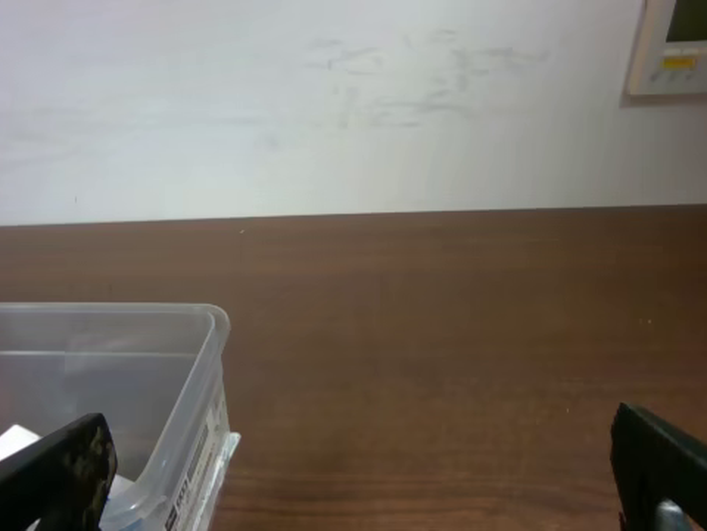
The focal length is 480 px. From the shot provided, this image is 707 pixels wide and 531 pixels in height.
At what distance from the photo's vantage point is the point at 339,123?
0.57 meters

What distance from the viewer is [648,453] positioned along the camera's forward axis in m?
0.08

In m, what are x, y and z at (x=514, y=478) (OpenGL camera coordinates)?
(0.096, -0.127, -0.285)

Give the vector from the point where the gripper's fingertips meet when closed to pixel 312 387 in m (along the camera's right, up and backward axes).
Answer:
(-0.028, -0.056, -0.262)

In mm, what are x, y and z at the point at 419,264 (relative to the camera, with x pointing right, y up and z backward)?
(69, 1, -511)

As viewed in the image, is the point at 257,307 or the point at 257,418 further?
the point at 257,307

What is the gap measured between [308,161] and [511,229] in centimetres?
26.2

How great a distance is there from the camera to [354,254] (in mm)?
535

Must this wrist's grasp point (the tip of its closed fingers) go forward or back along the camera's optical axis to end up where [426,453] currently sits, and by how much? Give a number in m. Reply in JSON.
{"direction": "forward", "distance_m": 0.207}

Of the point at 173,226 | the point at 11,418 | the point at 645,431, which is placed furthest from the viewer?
the point at 173,226

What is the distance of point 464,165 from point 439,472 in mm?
404

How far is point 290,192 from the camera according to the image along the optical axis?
0.61 m

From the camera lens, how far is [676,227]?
1.884ft

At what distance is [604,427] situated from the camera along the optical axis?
8.9 cm

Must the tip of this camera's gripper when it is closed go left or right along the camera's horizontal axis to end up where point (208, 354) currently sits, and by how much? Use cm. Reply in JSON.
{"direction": "left", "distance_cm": 7.4}

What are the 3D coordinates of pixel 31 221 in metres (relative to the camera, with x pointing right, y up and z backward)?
(-0.436, 0.059, -0.633)

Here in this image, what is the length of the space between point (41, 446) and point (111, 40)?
1.874 ft

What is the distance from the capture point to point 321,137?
0.58 m

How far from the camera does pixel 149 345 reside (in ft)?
0.94

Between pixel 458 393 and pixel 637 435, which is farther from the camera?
pixel 458 393

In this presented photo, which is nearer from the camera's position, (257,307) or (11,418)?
(11,418)

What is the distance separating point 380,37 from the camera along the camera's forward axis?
0.52 metres

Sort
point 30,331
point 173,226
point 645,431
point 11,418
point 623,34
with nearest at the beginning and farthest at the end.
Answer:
point 645,431 → point 30,331 → point 11,418 → point 623,34 → point 173,226

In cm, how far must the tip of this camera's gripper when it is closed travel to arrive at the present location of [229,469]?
23.2

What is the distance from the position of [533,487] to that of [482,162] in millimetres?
409

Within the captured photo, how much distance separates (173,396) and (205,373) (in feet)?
0.26

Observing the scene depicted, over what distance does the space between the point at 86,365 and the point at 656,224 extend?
61.5cm
